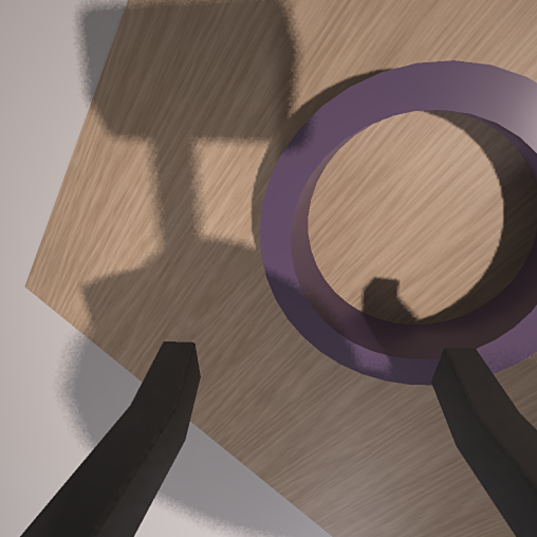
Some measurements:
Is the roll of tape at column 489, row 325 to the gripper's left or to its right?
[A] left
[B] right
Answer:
B
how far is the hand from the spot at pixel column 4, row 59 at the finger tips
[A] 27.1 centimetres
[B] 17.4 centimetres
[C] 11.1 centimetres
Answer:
B
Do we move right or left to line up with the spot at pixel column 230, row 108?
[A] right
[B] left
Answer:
B
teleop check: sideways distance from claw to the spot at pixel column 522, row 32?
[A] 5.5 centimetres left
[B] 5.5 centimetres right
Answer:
B
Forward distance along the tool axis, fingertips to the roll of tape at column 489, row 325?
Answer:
2.4 centimetres
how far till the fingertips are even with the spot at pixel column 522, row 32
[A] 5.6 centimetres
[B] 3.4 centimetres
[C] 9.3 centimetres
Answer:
A
